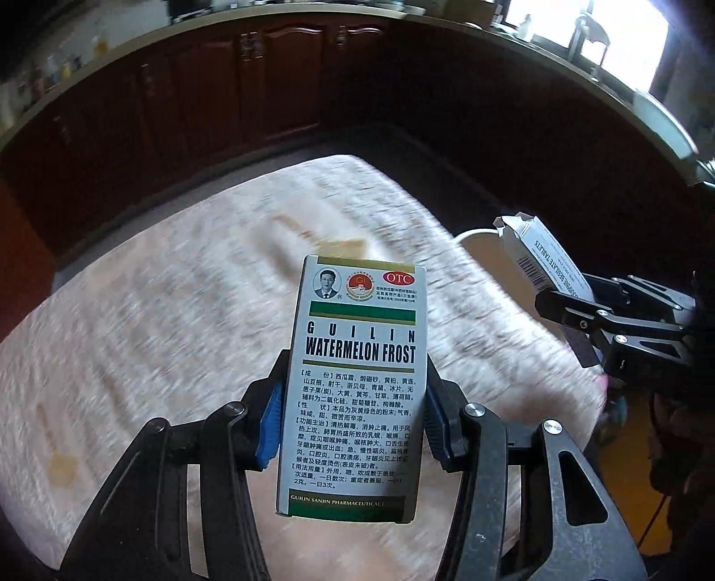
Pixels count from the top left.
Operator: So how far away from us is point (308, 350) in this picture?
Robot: ~9.5 cm
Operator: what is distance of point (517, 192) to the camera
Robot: ~104.4 cm
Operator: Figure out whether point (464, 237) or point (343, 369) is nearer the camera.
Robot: point (343, 369)
